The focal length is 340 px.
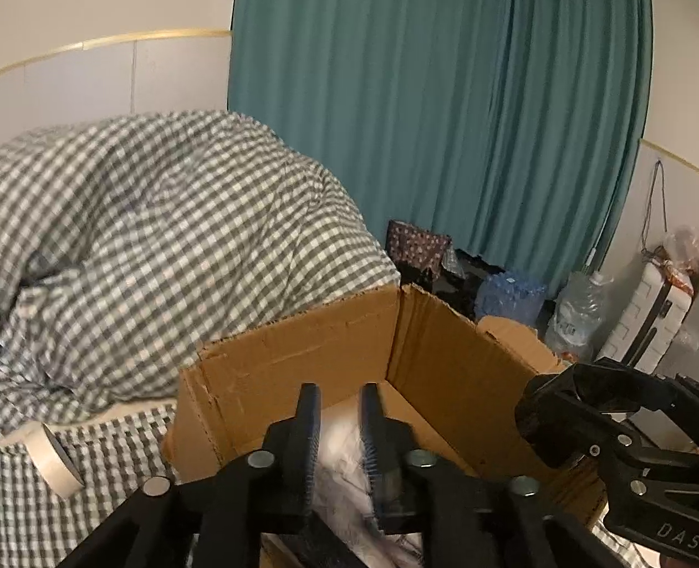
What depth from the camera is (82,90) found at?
0.69 metres

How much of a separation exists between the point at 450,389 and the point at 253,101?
119.6cm

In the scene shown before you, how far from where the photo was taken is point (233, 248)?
366mm

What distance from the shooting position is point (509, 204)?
194.8cm

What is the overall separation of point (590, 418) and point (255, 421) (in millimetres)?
303

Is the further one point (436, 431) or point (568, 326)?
point (568, 326)

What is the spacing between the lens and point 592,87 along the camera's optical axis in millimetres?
1290

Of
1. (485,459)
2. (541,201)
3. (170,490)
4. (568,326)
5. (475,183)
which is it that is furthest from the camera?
(475,183)

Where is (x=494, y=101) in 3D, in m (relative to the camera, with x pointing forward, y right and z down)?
(1.739, 0.883, -1.122)

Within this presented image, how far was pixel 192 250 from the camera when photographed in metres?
0.34

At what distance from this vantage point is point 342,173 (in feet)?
5.02

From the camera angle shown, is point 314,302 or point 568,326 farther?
point 568,326

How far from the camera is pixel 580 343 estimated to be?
1.35 metres

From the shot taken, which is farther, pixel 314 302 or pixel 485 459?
pixel 314 302

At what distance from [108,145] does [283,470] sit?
15.27 inches

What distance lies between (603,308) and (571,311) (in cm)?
16.9

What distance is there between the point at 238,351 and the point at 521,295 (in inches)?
61.62

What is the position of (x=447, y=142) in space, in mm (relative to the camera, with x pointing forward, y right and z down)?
(1760, 551, -804)

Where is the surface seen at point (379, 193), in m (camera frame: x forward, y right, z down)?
(1.729, 0.156, -0.469)

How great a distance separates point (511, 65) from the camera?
1580 millimetres

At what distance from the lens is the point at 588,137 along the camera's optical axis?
56.00 inches

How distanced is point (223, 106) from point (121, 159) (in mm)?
861

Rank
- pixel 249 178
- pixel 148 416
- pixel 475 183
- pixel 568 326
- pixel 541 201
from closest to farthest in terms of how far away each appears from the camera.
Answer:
pixel 148 416
pixel 249 178
pixel 568 326
pixel 541 201
pixel 475 183
